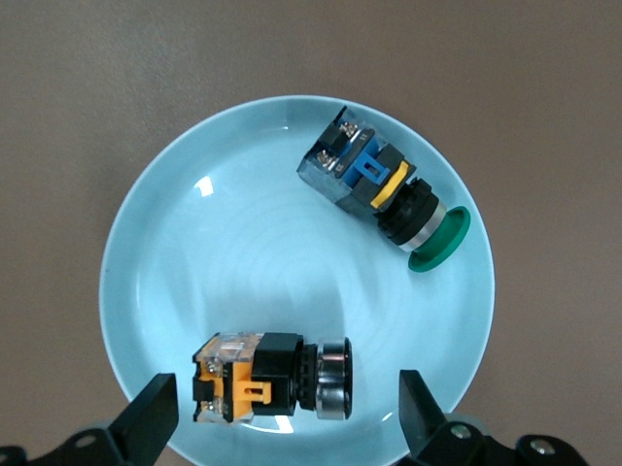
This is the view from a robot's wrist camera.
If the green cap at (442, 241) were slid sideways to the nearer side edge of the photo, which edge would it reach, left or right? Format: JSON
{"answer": "right"}
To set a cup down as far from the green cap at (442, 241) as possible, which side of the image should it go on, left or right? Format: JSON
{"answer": "left"}
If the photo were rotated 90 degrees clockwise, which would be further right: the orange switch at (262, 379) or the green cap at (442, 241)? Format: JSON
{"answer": "the green cap"}
